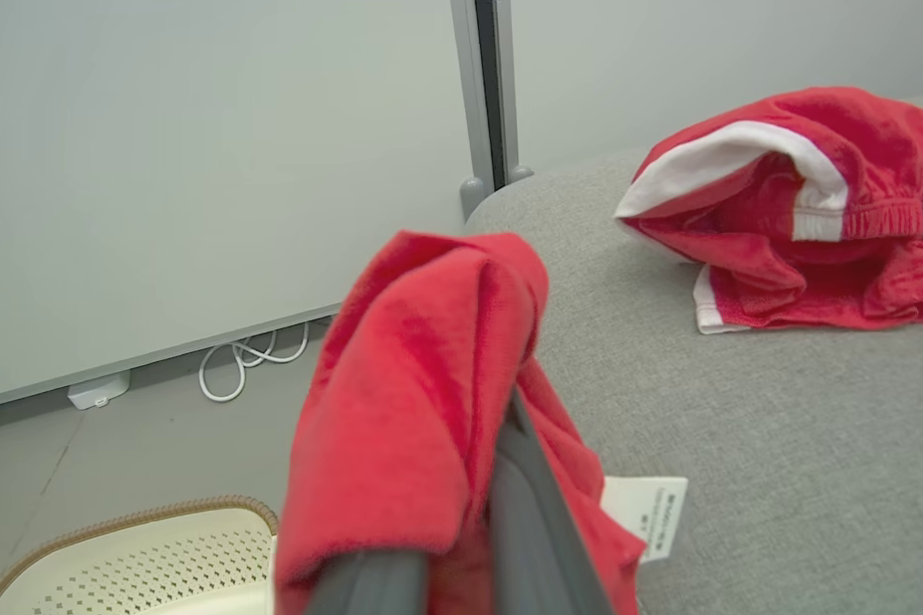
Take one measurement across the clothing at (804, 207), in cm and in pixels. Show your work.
Real size ≈ 11.3 cm
Edges: (801, 90), (807, 324)
Size in the image = √((807 - 801)² + (324 - 90)²) = 234 px
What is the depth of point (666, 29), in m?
0.66
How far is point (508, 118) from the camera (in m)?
0.70
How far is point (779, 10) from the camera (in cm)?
66.7
